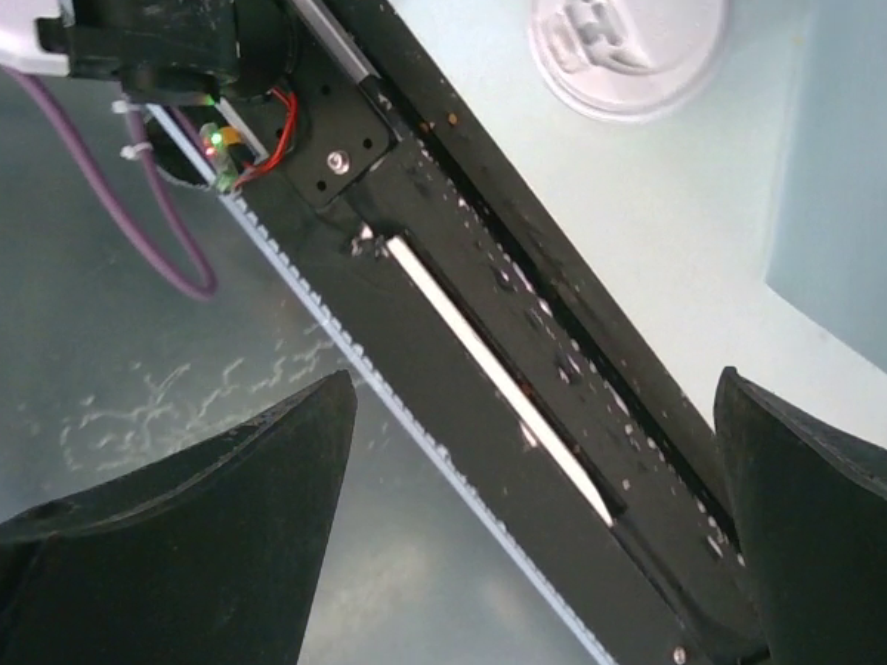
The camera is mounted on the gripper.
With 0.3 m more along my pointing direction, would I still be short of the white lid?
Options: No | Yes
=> No
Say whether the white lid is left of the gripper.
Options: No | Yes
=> No
